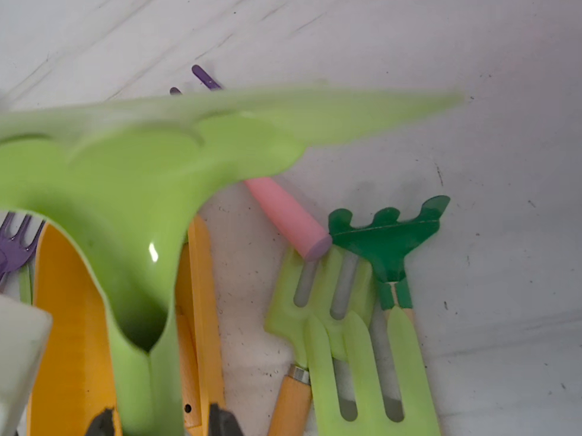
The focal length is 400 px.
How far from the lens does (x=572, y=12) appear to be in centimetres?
35.3

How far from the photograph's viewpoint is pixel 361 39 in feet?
1.263

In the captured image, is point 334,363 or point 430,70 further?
point 430,70

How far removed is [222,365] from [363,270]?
13.0 cm

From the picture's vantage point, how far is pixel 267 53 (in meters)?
0.403

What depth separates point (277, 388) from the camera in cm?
32.0

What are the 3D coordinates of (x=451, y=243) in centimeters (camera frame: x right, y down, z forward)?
(10.3, 1.6, 32.5)

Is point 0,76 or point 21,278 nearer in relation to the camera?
point 21,278

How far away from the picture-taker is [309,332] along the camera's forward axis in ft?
1.012

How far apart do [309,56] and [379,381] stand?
26.2 centimetres

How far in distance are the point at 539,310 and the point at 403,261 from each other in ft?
0.250

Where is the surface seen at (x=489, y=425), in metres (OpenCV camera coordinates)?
(0.112, 0.117, 0.294)

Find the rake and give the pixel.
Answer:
(134,197)

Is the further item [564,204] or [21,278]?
[21,278]

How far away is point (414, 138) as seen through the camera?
35.0 cm

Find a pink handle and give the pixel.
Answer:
(286,215)

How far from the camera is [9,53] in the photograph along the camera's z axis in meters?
0.512

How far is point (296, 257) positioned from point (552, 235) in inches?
6.19

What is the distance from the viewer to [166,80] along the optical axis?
1.395 feet
